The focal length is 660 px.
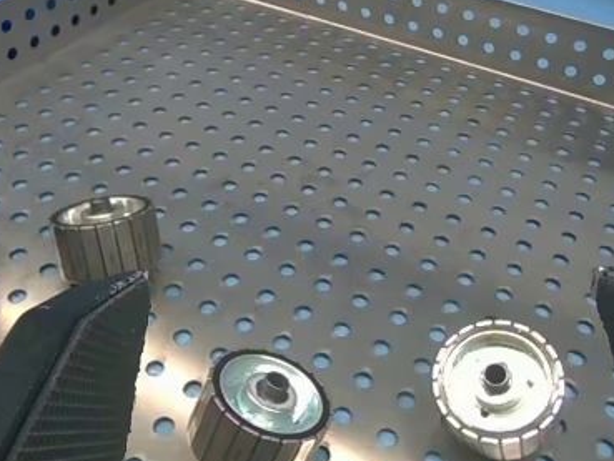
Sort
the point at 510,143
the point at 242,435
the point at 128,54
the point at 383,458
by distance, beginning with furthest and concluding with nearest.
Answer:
the point at 128,54 → the point at 510,143 → the point at 383,458 → the point at 242,435

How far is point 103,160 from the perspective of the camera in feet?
0.980

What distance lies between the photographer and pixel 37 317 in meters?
0.080

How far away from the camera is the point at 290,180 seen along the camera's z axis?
11.72 inches

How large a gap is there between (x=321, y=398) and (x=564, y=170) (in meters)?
0.191

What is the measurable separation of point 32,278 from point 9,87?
5.58 inches

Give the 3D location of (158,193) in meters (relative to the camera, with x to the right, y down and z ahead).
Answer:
(-0.064, -0.016, 0.285)

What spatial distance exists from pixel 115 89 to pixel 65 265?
140 millimetres

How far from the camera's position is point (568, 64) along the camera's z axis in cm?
36.1

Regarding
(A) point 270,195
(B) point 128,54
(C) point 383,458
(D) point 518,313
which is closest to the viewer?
(C) point 383,458

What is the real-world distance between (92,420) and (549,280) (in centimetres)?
22.7

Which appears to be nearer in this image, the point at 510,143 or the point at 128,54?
the point at 510,143

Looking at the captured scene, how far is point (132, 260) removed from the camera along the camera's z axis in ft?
0.763

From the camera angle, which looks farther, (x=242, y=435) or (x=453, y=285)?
(x=453, y=285)

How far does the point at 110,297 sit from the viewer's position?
8.6 centimetres

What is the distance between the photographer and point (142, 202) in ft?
0.798

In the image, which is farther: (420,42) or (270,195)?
(420,42)

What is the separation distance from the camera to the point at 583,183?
312 mm

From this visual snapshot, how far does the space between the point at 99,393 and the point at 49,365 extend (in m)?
0.011

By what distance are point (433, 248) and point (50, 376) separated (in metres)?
0.219

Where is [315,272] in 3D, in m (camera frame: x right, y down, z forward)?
(0.003, 0.017, 0.258)

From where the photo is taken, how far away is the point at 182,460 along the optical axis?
0.198 metres

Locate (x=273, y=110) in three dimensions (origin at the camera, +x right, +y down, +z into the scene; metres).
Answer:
(-0.017, -0.062, 0.340)
